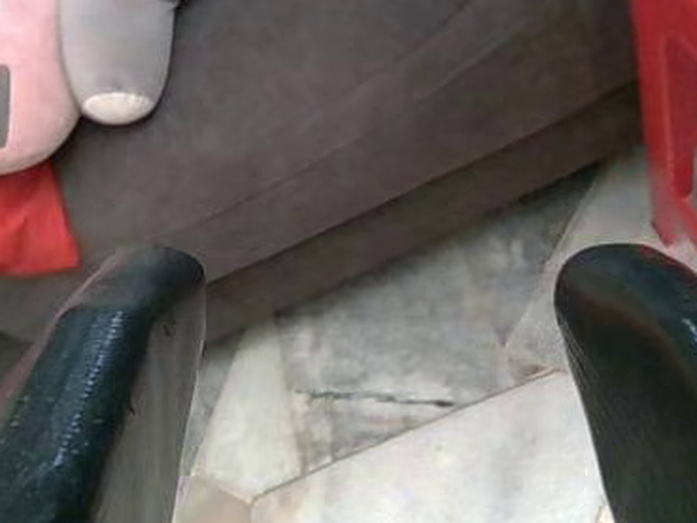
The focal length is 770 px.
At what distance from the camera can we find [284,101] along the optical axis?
2.135 ft

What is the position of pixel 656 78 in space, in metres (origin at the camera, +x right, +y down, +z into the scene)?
(0.236, -0.141, 0.587)

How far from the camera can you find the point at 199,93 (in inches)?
26.25

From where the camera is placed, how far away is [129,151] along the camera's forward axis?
2.256ft

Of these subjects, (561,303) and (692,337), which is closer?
(692,337)

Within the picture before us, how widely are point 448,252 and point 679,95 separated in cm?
37.2

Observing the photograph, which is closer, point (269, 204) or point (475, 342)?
point (269, 204)

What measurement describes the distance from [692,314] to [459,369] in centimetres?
79.1

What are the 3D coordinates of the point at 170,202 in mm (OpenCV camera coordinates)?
(-162, -54, 701)

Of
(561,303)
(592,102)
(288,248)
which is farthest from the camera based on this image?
(288,248)

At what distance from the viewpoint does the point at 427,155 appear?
2.280 feet

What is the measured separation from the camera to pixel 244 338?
1.025m

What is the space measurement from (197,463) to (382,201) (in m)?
0.444

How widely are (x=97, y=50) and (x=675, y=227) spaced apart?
564 millimetres

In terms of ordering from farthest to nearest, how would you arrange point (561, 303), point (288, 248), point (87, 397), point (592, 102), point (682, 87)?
point (288, 248) → point (592, 102) → point (682, 87) → point (561, 303) → point (87, 397)

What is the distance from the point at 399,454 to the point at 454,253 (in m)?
0.243

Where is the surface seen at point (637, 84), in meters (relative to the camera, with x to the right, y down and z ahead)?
(0.261, -0.161, 0.692)

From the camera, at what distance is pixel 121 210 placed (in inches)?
27.85

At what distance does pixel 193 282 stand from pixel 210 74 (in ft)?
1.965

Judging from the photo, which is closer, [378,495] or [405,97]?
[405,97]

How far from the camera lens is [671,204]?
73.3cm

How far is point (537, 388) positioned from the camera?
2.632 ft

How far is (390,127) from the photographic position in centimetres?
66.1
